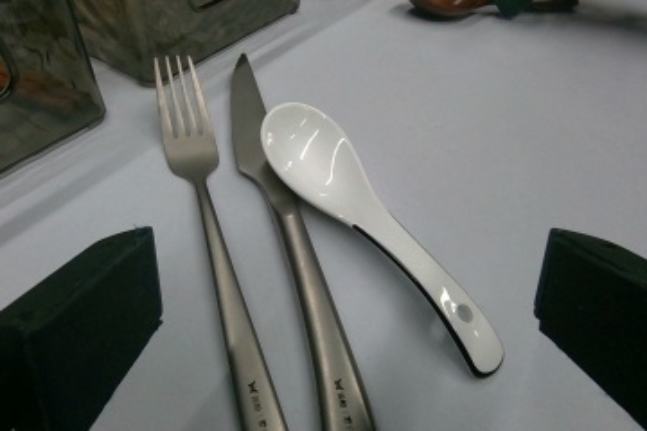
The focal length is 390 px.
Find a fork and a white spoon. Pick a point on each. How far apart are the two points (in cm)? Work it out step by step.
Fork: at (189, 139), depth ≈ 18.6 cm
White spoon: at (311, 155), depth ≈ 17.1 cm
Offset in the image plane ≈ 5.9 cm
Depth offset = 18.6 - 17.1 = 1.5 cm
Total distance = √(offset in the image plane² + depth offset²) = √(5.9² + 1.5²) = 6.1 cm
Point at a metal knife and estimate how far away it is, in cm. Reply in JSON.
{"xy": [342, 399], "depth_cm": 11.8}
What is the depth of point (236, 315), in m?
0.13
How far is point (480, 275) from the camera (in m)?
0.16
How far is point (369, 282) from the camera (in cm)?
15.2
